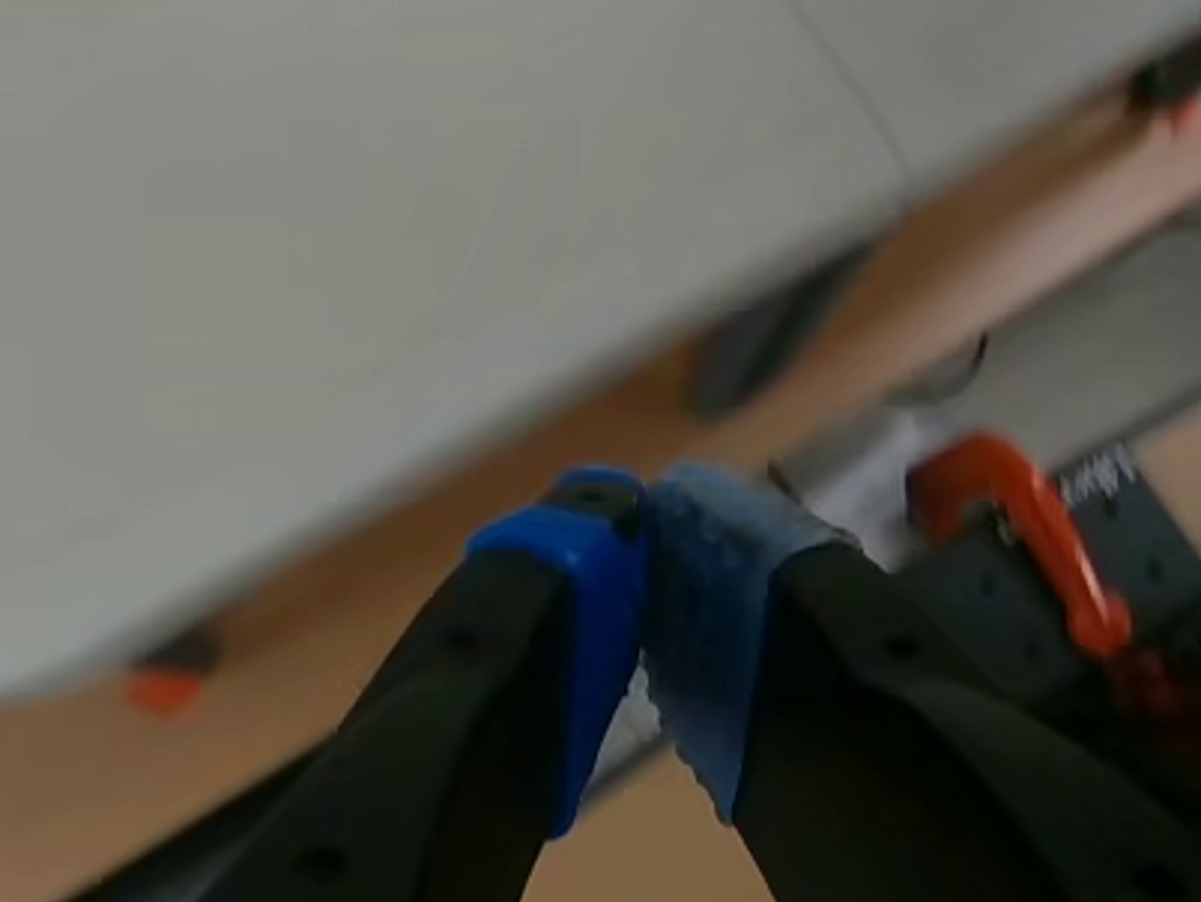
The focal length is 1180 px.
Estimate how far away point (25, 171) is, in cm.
27.0
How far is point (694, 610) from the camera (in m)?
0.118
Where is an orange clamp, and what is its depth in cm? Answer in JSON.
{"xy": [1053, 536], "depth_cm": 44.7}
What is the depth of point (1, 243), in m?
0.266
